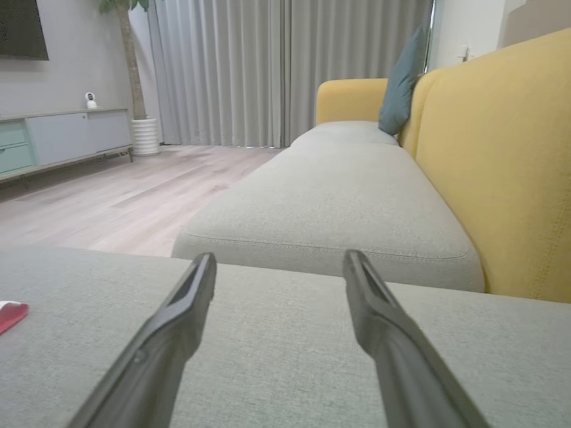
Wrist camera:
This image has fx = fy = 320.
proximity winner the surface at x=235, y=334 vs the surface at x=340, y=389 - the surface at x=340, y=389
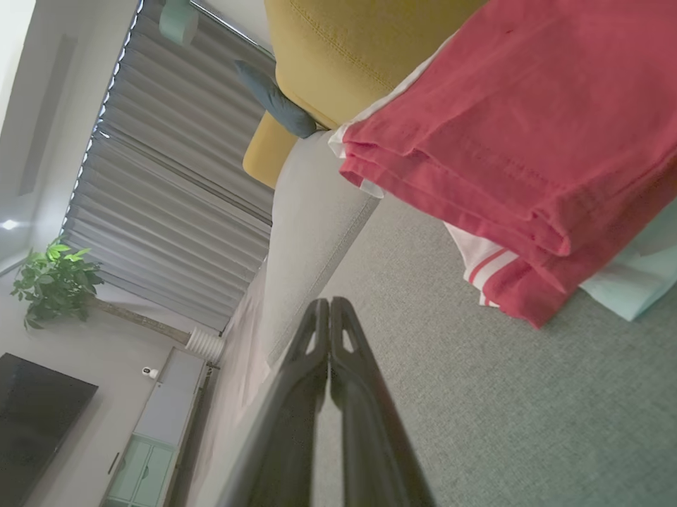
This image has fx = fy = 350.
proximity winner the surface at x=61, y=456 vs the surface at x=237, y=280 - the surface at x=61, y=456
